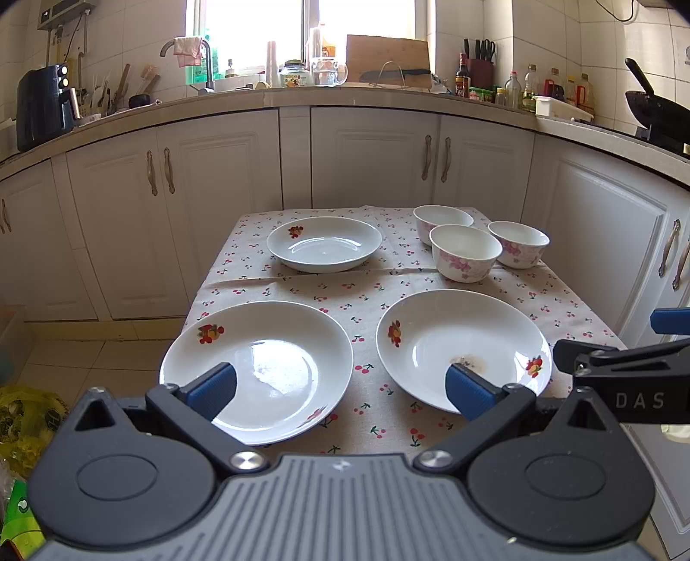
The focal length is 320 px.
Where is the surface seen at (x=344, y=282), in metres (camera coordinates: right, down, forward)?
(0.004, -0.011, 0.445)

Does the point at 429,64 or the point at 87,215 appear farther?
the point at 429,64

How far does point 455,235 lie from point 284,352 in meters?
0.320

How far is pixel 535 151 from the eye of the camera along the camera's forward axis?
88.5 centimetres

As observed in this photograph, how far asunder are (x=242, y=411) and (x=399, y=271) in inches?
11.66

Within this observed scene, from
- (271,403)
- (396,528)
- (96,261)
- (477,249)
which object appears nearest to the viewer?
(396,528)

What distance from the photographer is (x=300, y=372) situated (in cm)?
30.0

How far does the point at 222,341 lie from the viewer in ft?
1.072

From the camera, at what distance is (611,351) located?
0.337ft

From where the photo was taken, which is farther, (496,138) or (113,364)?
(113,364)

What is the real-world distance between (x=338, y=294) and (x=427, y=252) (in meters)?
0.197

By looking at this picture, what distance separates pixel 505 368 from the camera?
11.39 inches

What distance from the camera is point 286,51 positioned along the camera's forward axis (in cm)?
102.3

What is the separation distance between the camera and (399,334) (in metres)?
0.331

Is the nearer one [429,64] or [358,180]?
[358,180]

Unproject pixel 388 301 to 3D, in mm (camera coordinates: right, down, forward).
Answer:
(60, 14, 405)

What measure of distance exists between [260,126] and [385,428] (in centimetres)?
82.5

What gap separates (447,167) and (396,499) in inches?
38.99

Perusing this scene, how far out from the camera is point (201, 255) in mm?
971

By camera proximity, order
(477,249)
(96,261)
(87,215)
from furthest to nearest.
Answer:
(96,261) → (87,215) → (477,249)

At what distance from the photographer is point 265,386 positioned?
28.5 centimetres

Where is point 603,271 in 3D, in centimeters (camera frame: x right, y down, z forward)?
(72.0, -5.0, 66.4)

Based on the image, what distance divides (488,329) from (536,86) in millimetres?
1229
